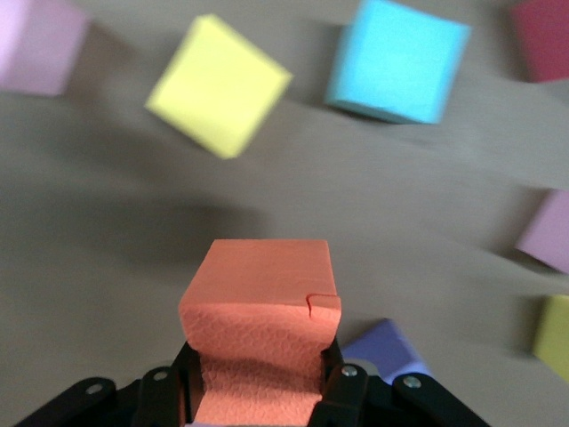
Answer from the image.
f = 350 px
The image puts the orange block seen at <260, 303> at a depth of 4.7 in.
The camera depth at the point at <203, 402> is 5.4 in.
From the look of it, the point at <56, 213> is 11.1 in from the camera.
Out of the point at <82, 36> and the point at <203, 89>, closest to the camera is the point at <203, 89>.
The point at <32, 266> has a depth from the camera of 11.5 in.
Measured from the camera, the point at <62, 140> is 10.6 in away.
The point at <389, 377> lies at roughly 10.1 in from the camera.
